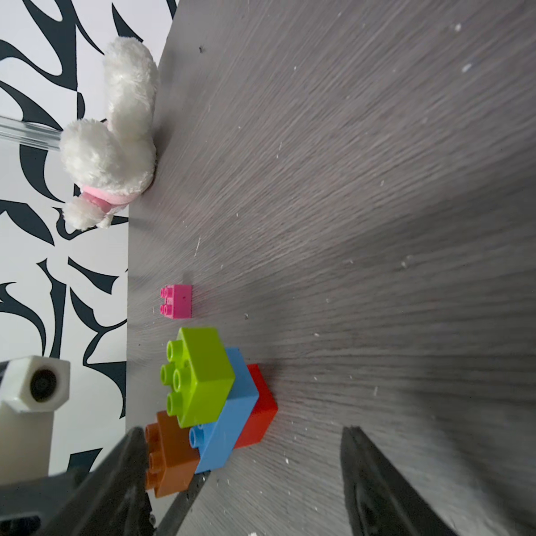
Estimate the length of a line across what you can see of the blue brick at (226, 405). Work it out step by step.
Actual size: about 6.4 cm
Opposite edges: (198, 472), (245, 364)
Size in pixels = sqrt((245 - 198)^2 + (472 - 364)^2) = 118 px
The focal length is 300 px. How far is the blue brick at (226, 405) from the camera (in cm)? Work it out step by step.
Depth = focal length * actual size / size in pixels = 300 * 6.4 / 118 = 16.3 cm
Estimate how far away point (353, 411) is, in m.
0.124
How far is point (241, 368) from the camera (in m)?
0.156
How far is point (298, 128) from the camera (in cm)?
16.6
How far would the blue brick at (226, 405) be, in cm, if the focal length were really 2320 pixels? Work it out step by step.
Depth = focal length * actual size / size in pixels = 2320 * 6.4 / 118 = 125.8 cm
